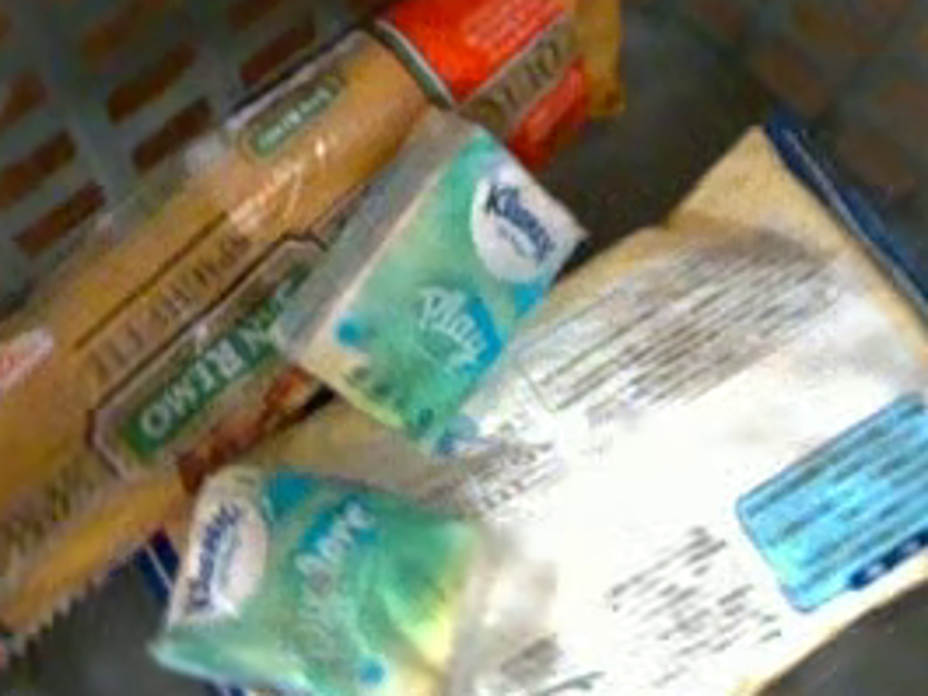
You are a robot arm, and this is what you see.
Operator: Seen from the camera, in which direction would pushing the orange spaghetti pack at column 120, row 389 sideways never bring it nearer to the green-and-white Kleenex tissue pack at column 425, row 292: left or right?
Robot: left
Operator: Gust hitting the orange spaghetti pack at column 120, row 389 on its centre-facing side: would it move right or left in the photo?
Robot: left
